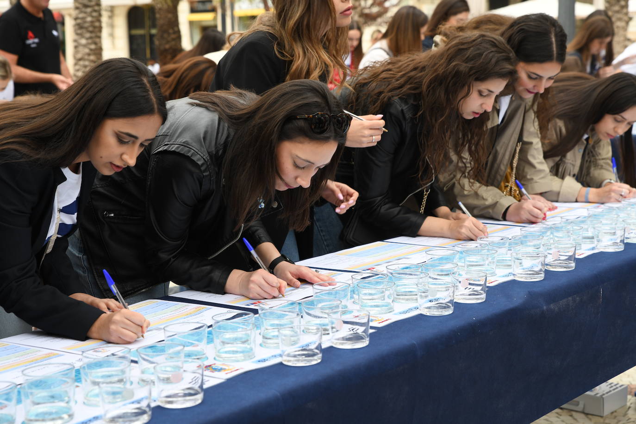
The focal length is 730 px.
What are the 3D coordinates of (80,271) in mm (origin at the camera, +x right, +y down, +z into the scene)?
(-826, 208, 2527)

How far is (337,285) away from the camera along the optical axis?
2.06m

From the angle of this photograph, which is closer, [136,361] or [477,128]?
[136,361]

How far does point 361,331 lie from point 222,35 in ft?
16.8

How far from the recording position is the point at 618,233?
2797 mm

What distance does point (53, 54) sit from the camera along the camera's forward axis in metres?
5.71

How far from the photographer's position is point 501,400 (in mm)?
1955

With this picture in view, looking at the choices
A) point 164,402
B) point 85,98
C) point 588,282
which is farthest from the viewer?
point 588,282

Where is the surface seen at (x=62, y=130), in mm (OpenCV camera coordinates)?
(-673, -215, 1916)

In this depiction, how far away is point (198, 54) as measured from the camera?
6102mm

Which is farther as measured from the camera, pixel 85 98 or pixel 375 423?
pixel 85 98

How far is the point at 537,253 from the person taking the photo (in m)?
2.35

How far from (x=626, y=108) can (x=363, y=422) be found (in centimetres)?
320

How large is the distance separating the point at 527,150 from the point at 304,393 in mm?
2939

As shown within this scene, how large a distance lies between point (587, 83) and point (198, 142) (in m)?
2.95

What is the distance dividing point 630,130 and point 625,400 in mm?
1835

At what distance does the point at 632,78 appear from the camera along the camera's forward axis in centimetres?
413

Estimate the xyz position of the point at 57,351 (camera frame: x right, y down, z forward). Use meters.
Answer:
(-0.62, 0.33, 1.72)

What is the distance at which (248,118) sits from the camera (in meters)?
2.35

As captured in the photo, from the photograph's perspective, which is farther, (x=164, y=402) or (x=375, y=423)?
(x=375, y=423)

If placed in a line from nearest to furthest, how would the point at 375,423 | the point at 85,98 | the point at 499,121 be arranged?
the point at 375,423
the point at 85,98
the point at 499,121

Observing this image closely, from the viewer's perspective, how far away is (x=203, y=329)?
163 cm

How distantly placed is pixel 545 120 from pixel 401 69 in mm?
1104
